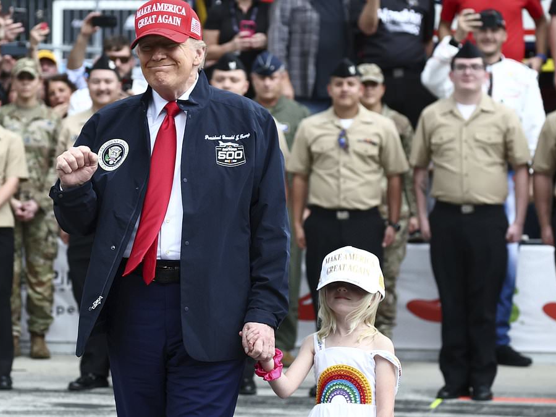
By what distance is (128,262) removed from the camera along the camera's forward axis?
8.10m

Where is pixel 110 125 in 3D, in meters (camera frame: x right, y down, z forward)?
(-0.63, -0.31, 8.39)

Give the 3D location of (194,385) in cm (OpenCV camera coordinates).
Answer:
(-30, 64, 802)

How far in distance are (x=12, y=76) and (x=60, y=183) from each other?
12.9 metres

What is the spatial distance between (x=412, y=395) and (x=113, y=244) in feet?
29.4

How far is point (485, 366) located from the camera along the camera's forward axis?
53.3 feet

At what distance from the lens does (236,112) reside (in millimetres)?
8351

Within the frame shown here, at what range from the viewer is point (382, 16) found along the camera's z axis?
71.6 ft

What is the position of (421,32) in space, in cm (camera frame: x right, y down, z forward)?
(143, -176, 2218)

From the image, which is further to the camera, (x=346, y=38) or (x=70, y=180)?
(x=346, y=38)

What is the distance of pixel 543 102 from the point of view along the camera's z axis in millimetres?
23863

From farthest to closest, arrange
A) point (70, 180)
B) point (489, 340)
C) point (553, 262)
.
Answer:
1. point (553, 262)
2. point (489, 340)
3. point (70, 180)

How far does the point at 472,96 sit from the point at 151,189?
8.96m

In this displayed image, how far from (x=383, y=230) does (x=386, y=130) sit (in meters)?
0.83

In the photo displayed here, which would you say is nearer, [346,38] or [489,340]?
[489,340]

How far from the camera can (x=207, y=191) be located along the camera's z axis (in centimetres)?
803

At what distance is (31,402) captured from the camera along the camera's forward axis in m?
16.1

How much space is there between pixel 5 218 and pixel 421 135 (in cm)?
330

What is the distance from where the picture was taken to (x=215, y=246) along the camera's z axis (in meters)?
7.99

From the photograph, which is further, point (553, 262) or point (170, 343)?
point (553, 262)

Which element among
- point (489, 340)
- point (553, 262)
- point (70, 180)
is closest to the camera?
point (70, 180)

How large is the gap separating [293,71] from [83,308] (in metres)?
14.3

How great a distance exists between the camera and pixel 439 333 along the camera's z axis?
66.4ft
